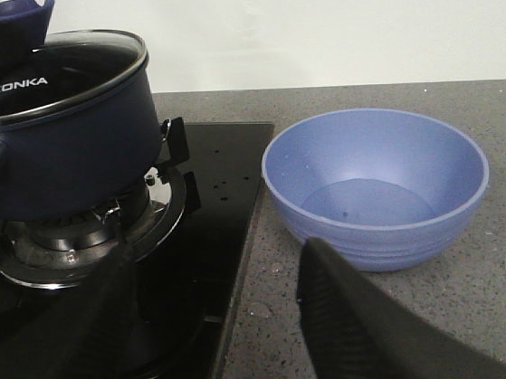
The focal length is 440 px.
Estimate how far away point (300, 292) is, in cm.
11.5
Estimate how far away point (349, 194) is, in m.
0.378
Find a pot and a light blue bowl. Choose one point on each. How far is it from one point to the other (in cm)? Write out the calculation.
Pot: at (44, 137), depth ≈ 27.9 cm
Light blue bowl: at (386, 184), depth ≈ 37.8 cm
Difference across the image ≈ 25.4 cm
Depth difference = 37.8 - 27.9 = 9.9 cm
Distance = √(difference across the image² + depth difference²) = √(25.4² + 9.9²) = 27.3 cm
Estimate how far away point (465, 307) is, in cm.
28.5
